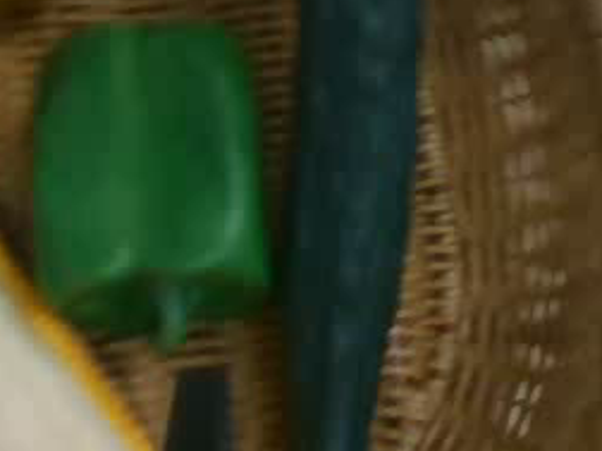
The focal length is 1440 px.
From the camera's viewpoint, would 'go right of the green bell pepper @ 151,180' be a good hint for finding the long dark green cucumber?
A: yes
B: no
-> A: yes
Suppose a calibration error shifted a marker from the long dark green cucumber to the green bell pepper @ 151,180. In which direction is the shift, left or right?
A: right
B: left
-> B: left
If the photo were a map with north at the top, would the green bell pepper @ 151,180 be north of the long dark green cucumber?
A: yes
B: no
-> B: no
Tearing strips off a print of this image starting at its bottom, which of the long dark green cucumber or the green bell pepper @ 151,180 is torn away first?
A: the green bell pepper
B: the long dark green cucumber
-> A: the green bell pepper
